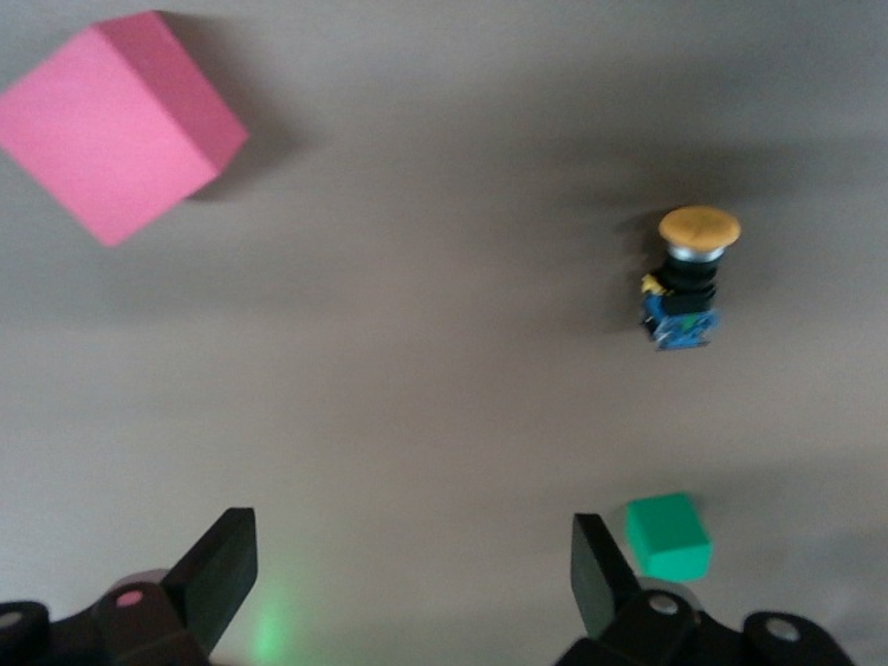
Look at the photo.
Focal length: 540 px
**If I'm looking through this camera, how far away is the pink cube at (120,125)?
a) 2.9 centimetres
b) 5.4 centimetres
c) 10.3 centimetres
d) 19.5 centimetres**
d

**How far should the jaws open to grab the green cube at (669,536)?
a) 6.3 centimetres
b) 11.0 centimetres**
a

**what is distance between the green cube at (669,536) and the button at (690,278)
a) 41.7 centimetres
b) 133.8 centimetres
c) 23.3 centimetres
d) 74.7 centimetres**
c

